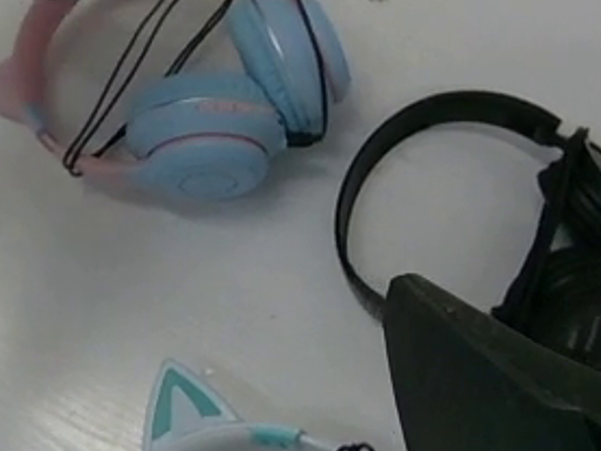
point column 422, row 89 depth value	0.54 meters
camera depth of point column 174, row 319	0.48 meters
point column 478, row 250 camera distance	0.50 meters
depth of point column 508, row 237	0.50 meters
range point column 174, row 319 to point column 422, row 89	0.21 meters
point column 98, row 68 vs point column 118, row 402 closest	Point column 118, row 402
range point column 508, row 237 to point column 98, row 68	0.28 meters
